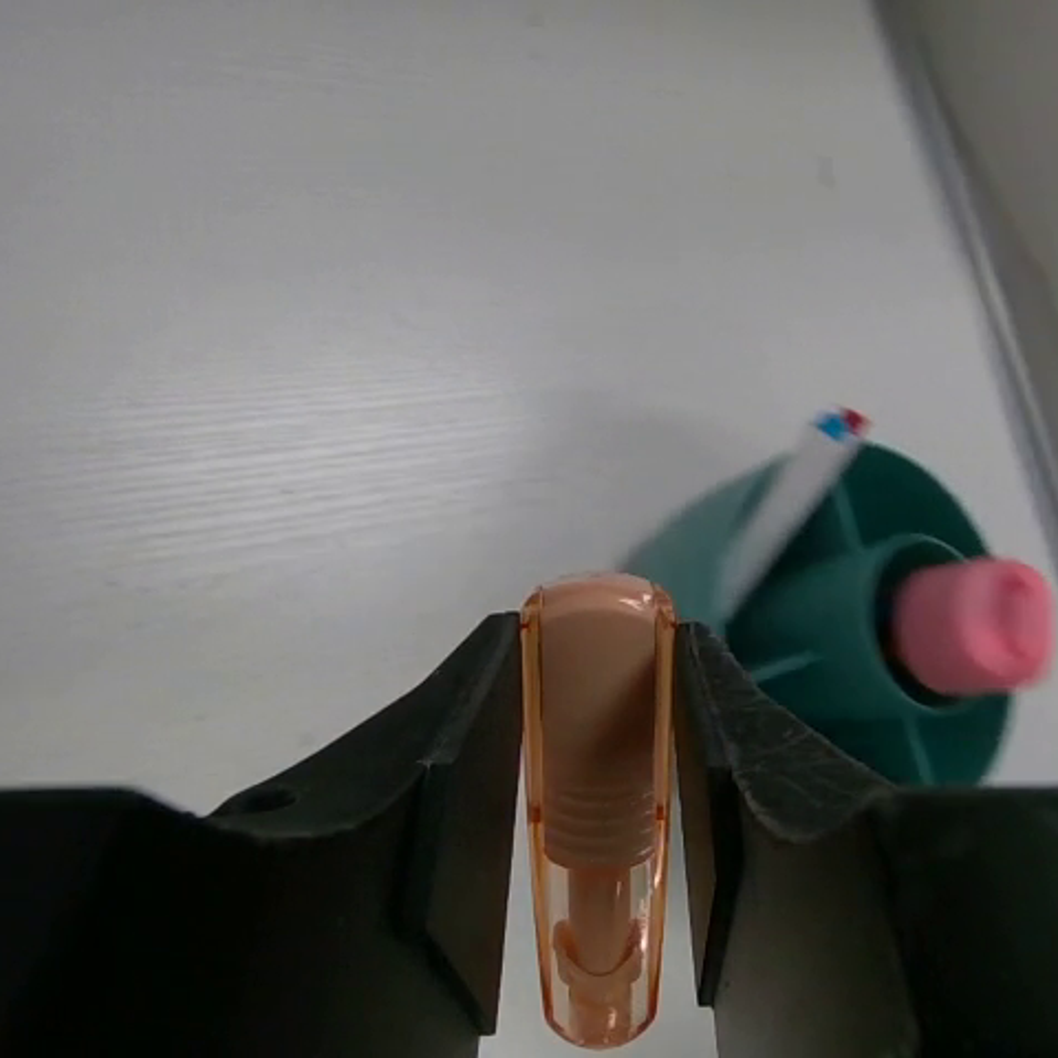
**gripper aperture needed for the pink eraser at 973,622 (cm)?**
about 4.9 cm

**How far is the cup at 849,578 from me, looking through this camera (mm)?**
about 299 mm

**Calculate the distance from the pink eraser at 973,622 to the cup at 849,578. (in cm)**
about 4.8 cm

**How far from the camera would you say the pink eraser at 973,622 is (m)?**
about 0.263 m

